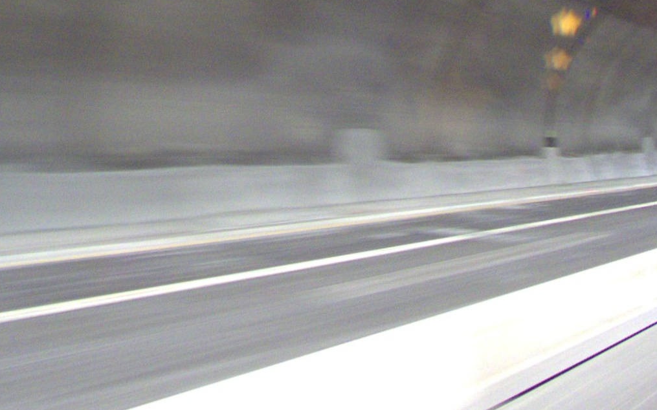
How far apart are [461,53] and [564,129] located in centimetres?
742

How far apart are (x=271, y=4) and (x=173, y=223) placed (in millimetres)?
4405

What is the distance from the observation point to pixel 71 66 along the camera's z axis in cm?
936

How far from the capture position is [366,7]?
44.4 ft

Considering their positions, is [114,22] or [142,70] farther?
[142,70]

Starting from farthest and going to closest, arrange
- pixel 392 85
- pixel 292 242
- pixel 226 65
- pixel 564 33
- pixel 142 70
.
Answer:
pixel 564 33 → pixel 392 85 → pixel 226 65 → pixel 142 70 → pixel 292 242

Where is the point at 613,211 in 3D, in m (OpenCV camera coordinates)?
(5.94, 0.09, 14.61)

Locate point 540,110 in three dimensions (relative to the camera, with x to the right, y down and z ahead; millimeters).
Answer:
(6613, -2906, 21261)

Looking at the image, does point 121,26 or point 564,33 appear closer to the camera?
point 121,26

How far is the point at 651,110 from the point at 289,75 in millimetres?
21532

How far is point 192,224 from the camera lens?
33.6 feet

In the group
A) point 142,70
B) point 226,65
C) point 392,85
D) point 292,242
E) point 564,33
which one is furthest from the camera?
point 564,33

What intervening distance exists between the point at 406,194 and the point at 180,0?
7.52 metres

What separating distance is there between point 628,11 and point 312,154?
13827 millimetres

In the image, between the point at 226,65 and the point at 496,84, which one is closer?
the point at 226,65

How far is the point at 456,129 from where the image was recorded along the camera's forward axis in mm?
17667

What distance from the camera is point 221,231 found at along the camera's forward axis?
32.5 ft

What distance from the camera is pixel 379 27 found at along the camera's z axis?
46.7 ft

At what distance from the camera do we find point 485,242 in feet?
32.8

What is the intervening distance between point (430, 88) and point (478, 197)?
9.35ft

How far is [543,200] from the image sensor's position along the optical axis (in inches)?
661

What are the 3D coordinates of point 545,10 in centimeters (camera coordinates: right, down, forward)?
(597, -523, 1841)

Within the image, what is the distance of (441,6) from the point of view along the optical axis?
49.7 ft
